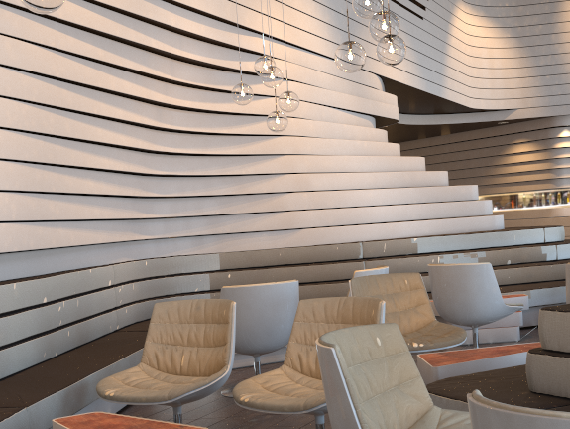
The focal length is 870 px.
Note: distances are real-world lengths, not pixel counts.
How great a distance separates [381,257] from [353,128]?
1583 mm

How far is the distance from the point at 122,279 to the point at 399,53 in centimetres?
346

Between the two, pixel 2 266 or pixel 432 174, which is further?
pixel 432 174

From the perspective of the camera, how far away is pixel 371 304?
419 centimetres

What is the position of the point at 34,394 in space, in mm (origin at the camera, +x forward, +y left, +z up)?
(4438, 1264, -910)

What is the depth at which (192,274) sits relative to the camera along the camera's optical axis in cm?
813

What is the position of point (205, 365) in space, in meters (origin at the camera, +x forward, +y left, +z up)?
(4.65, 0.42, -0.81)

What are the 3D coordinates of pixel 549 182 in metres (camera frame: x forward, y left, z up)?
(16.07, -4.91, 0.60)

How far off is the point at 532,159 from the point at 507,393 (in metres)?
13.1

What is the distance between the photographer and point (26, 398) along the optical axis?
433cm

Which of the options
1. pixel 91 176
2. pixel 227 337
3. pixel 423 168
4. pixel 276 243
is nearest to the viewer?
pixel 227 337

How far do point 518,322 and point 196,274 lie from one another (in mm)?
2950

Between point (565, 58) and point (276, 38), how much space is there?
856 cm

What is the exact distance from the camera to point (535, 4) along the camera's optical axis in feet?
50.3

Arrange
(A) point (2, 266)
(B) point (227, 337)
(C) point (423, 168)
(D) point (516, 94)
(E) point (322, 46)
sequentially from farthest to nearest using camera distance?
(D) point (516, 94) > (C) point (423, 168) > (E) point (322, 46) > (A) point (2, 266) > (B) point (227, 337)

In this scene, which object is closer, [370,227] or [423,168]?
[370,227]

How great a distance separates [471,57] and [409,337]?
10253 millimetres

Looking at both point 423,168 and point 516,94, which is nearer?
point 423,168

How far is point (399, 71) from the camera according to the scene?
11502 millimetres

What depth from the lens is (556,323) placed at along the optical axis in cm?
359

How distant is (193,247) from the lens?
8184 mm

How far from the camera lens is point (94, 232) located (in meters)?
6.53

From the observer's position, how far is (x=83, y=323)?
6.27 m
